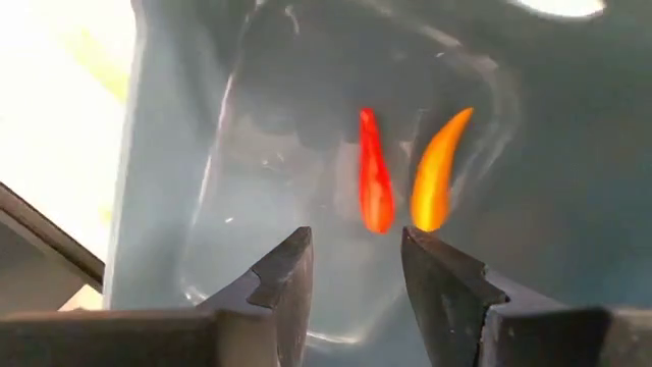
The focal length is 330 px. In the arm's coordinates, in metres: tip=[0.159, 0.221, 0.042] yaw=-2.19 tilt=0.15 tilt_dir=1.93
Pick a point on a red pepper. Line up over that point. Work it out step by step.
Red pepper: at (374, 182)
Going straight down, the gripper lands at: (363, 187)
Error right in the image ≈ 0.005 m
Error up in the image ≈ 0.002 m
Image right, in the arm's axes = (cos(yaw), sin(yaw)) = (cos(-2.19), sin(-2.19)) = (-0.580, -0.814)
Image up, in the arm's axes = (-sin(yaw), cos(yaw)) = (0.814, -0.580)
Move = error right × image right + error up × image up = 0.005 × (-0.580, -0.814) + 0.002 × (0.814, -0.580) = (-0.001, -0.005) m
New position = tip + move = (0.159, 0.221) + (-0.001, -0.005) = (0.158, 0.216) m
Distance to move = √((-0.001)² + (-0.005)²) = 0.005 m
Already lined up (within 0.02 m)? 0.005 < 0.02, so yes
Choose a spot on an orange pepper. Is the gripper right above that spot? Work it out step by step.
Orange pepper: at (436, 174)
Going straight down, the gripper lands at: (363, 187)
Error right in the image ≈ 0.030 m
Error up in the image ≈ 0.006 m
Image right, in the arm's axes = (cos(yaw), sin(yaw)) = (cos(-2.19), sin(-2.19)) = (-0.580, -0.814)
Image up, in the arm's axes = (-sin(yaw), cos(yaw)) = (0.814, -0.580)
Move = error right × image right + error up × image up = 0.030 × (-0.580, -0.814) + 0.006 × (0.814, -0.580) = (-0.013, -0.028) m
New position = tip + move = (0.159, 0.221) + (-0.013, -0.028) = (0.146, 0.193) m
Distance to move = √((-0.013)² + (-0.028)²) = 0.031 m
Lined up (within 0.02 m)? 0.031 ≥ 0.02, so no
